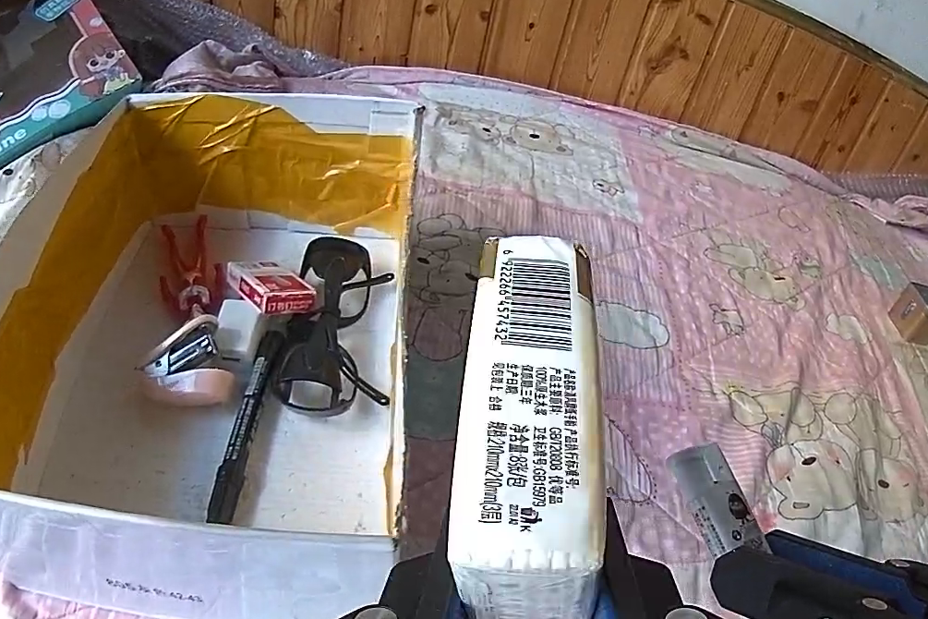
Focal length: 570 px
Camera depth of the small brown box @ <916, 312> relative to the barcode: farther.
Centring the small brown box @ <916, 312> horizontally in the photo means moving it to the left.
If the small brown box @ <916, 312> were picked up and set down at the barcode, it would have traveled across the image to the left.
